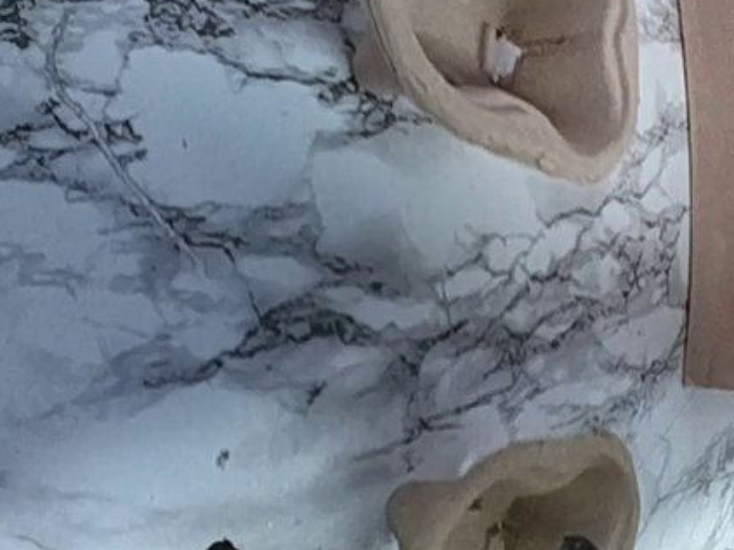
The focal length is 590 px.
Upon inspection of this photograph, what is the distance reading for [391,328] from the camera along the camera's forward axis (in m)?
0.177

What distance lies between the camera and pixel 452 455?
0.190 m

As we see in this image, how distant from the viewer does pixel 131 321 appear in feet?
0.446

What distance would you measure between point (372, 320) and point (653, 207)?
16.9 centimetres

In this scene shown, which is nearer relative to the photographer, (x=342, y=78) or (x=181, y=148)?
(x=181, y=148)

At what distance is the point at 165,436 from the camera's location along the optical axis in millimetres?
140

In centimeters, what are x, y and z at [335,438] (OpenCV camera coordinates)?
(-0.9, 4.7, 16.6)

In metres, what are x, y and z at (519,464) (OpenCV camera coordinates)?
(0.040, 0.050, 0.145)

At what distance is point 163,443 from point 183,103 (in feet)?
0.286

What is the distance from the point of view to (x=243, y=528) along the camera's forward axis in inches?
5.92

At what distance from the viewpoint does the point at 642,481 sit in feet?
0.847

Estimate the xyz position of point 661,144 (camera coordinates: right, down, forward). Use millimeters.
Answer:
(150, -66, 268)

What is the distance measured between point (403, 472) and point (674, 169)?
212 millimetres

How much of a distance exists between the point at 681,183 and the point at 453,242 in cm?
16.7

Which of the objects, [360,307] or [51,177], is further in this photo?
[360,307]

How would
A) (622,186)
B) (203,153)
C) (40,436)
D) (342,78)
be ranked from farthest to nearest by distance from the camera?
(622,186) → (342,78) → (203,153) → (40,436)

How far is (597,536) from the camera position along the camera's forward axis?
17.8 centimetres

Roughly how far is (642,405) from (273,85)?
22.0cm

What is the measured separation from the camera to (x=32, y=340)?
12.3 cm

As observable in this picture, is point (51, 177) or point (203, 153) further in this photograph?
point (203, 153)

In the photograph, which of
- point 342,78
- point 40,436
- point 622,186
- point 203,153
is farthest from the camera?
point 622,186

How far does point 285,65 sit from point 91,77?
2.16 inches

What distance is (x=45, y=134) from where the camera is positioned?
124 mm
